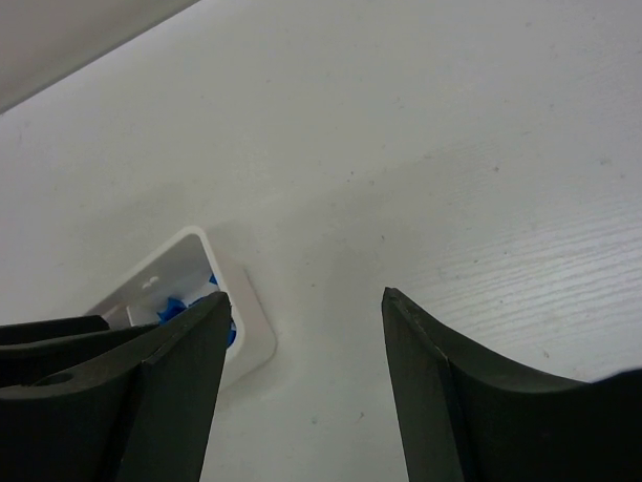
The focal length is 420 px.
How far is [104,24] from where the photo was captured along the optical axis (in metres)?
0.509

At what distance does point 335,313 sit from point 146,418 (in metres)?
0.212

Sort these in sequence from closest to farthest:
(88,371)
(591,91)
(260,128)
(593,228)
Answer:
(88,371) → (593,228) → (591,91) → (260,128)

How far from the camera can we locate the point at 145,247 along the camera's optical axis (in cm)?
37.8

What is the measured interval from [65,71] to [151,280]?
41.6 cm

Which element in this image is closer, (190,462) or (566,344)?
(190,462)

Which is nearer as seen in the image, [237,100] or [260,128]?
[260,128]

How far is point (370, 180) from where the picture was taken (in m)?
0.308

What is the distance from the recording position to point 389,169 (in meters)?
0.305

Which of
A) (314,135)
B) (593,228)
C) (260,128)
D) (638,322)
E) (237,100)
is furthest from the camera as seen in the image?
(237,100)

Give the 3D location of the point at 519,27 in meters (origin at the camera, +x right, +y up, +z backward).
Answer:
(0.145, 0.155, -0.302)

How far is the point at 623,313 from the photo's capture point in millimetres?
221

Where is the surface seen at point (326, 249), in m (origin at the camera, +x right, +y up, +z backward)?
(0.004, -0.006, -0.304)

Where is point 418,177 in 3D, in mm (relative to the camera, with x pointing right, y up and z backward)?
(69, 44, -294)

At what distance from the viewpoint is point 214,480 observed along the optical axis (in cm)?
28.0

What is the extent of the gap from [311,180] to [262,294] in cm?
9.7

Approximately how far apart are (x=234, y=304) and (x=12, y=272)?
348mm

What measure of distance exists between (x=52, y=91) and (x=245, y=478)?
53.6cm

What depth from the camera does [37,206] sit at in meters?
0.468

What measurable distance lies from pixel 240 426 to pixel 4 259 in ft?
1.192

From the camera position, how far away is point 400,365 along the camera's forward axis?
117 millimetres

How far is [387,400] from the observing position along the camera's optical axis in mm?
253

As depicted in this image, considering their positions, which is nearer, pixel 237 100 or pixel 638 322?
pixel 638 322
